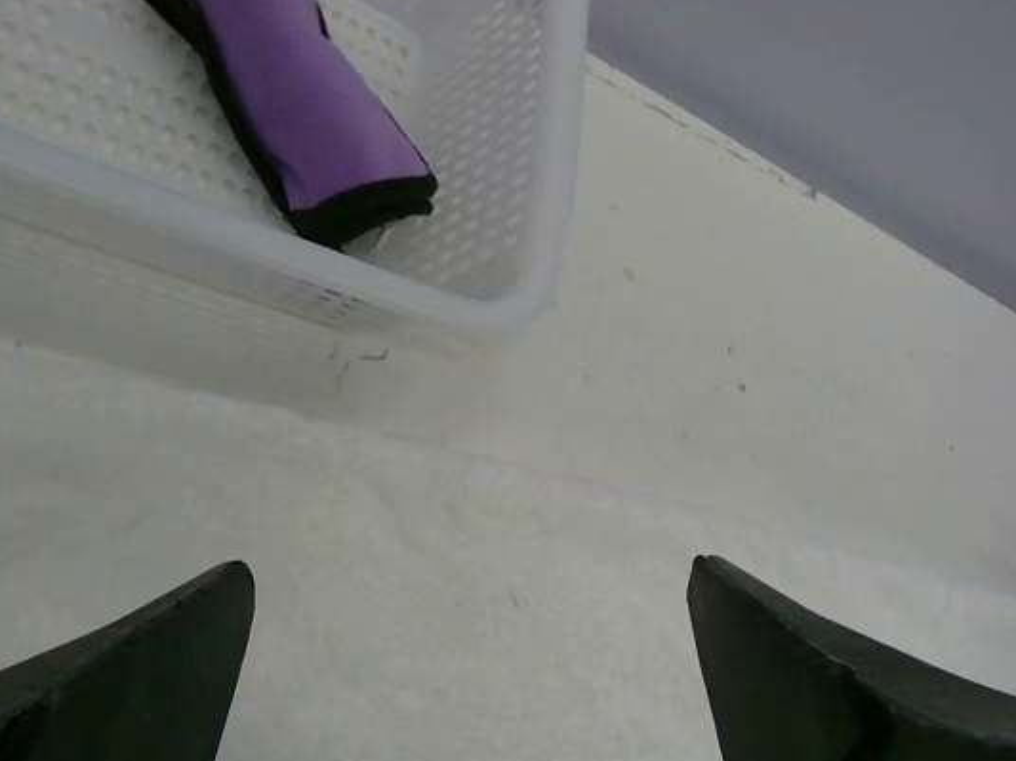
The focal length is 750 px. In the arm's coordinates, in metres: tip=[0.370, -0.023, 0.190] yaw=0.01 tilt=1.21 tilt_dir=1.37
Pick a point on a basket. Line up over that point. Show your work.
Basket: at (54, 109)
Spot straight below the gripper: (269, 624)
Offset right in the picture ≈ -0.107 m
Offset up in the picture ≈ 0.201 m
Picture right, in the arm's axes = (cos(yaw), sin(yaw)) = (cos(0.01), sin(0.01)) = (1.000, 0.010)
Picture up, in the arm's axes = (-sin(yaw), cos(yaw)) = (-0.010, 1.000)
Move = offset right · picture right + offset up · picture up = -0.107 · (1.000, 0.010) + 0.201 · (-0.010, 1.000) = (-0.109, 0.200) m
New position = tip + move = (0.370, -0.023) + (-0.109, 0.200) = (0.261, 0.177) m
Length of the move = √((-0.109)² + 0.200²) = 0.228 m
Already lined up (within 0.02 m)? 0.228 ≥ 0.02, so no
